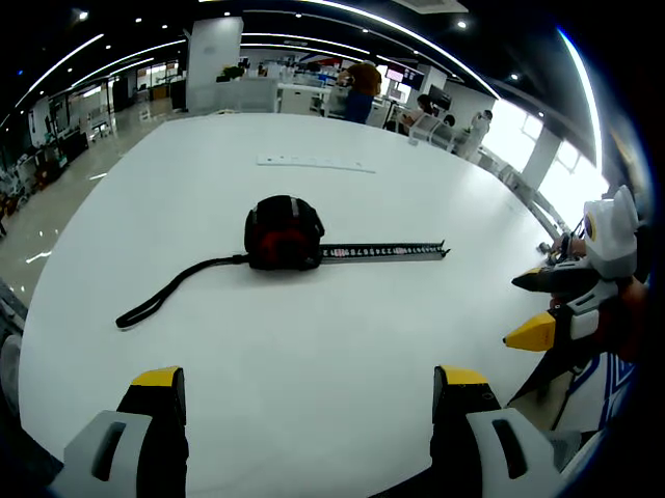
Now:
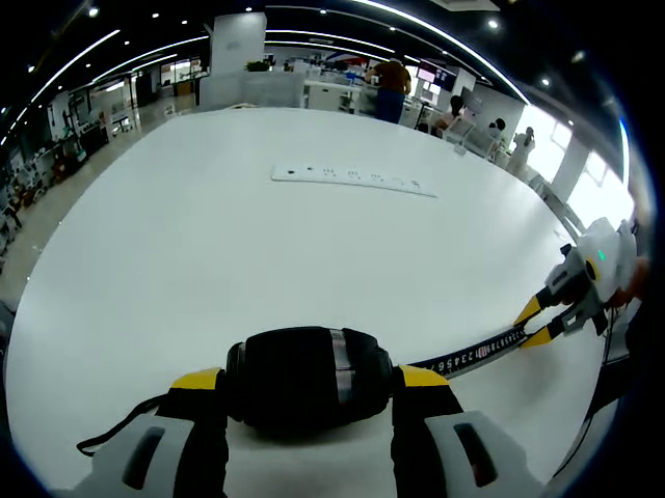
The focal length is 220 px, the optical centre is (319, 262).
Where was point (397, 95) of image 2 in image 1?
[365, 97]
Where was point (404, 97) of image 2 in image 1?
[373, 97]
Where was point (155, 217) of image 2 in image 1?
[179, 186]
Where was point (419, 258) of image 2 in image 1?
[354, 204]
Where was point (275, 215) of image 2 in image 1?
[262, 182]
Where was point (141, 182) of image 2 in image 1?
[159, 167]
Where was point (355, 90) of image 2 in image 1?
[326, 92]
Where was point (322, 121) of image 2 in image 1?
[292, 124]
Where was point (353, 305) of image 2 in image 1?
hidden
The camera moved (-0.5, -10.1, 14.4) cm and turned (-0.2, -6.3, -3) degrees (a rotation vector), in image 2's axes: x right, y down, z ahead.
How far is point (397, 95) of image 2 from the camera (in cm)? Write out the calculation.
Match in image 1: (365, 97)
Lens distortion: too large to triangulate
Depth ≈ 221.2 cm
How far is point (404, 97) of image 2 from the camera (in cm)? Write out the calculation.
Match in image 1: (373, 97)
Lens distortion: too large to triangulate
Depth ≈ 224.6 cm
